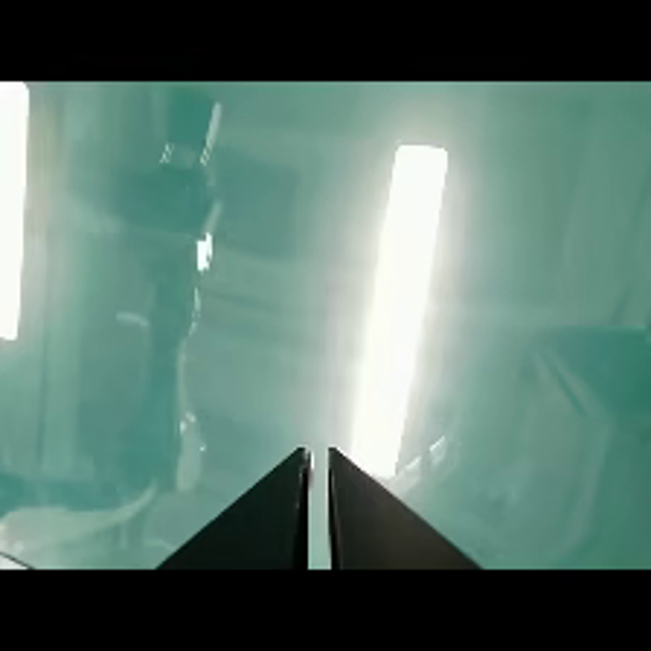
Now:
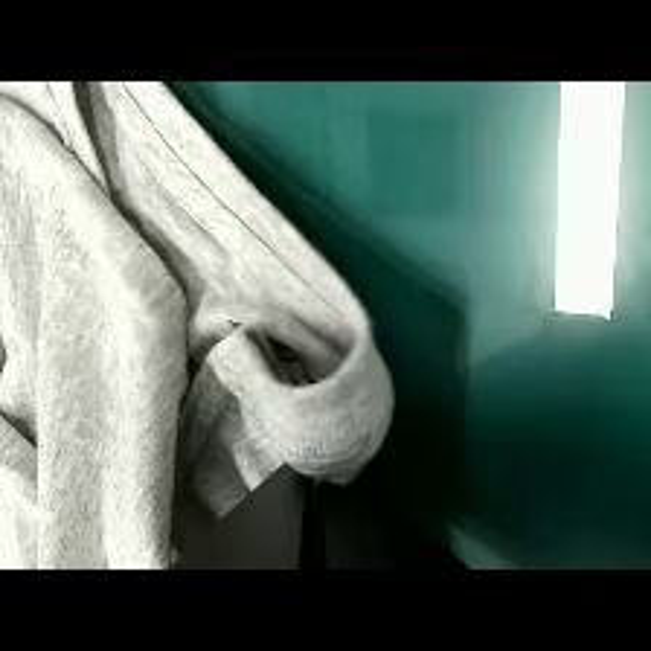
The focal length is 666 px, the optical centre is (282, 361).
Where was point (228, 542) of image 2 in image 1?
on the gripper
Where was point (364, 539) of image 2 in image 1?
on the gripper
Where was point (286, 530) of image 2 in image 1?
on the gripper
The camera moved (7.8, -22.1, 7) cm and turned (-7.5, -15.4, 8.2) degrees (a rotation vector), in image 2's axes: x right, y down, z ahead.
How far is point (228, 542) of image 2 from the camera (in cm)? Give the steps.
Same point in image 1: it moves with the camera, so can't triangulate
Depth ≈ 11.3 cm
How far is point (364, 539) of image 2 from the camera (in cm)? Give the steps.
Same point in image 1: it moves with the camera, so can't triangulate
Depth ≈ 11.4 cm
